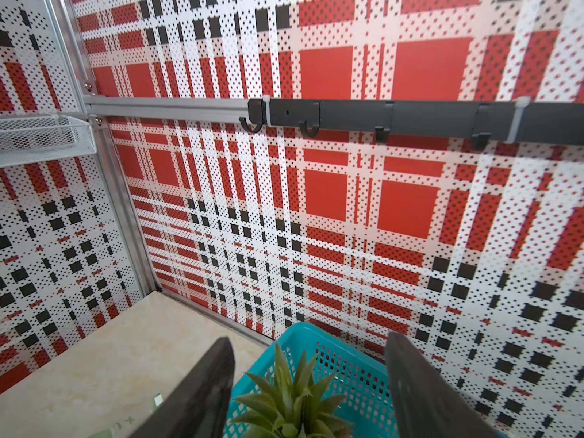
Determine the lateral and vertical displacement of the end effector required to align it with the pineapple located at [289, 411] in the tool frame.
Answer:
Left by 1.7 cm, then down by 15.2 cm.
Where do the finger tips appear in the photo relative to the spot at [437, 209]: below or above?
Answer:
Below.
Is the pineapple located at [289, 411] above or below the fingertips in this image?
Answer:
Below.
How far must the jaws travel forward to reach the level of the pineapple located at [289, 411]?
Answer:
5.8 cm.
